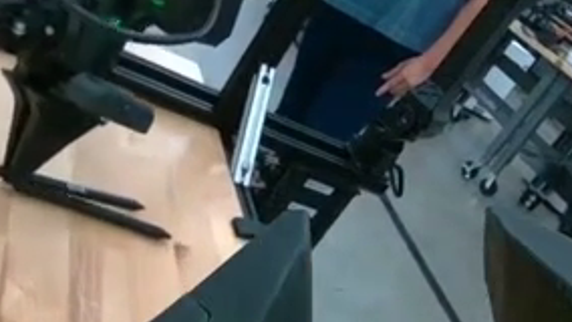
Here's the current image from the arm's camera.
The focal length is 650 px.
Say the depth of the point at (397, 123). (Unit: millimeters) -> 901 millimeters
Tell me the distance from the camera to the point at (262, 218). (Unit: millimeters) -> 900 millimeters
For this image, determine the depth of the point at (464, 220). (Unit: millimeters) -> 3446 millimeters
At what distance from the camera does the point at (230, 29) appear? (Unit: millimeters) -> 465 millimeters
